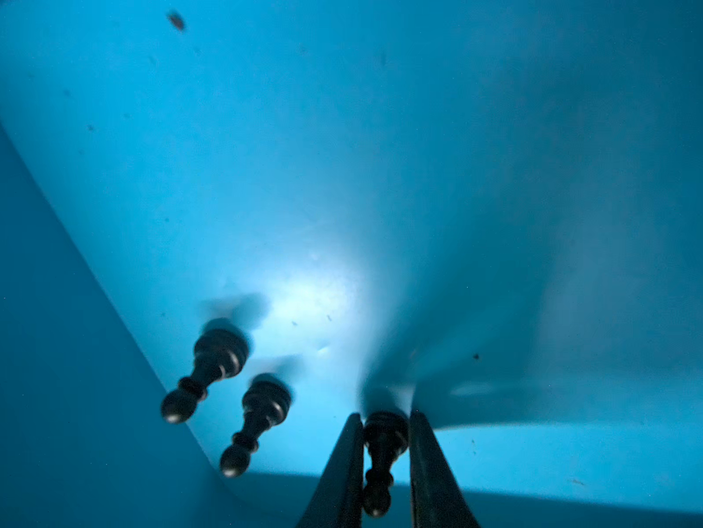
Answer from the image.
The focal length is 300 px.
the black pawn seen at (383, 452) depth (from camera) = 90 mm
Euclidean the black pawn seen at (383, 452)–point (239, 142) = 89 mm
point (248, 499) z distance from camera = 145 mm
nearer to lens (point (351, 499) / point (536, 469)) = point (351, 499)
nearer to lens (point (239, 142) / point (183, 274)) = point (239, 142)
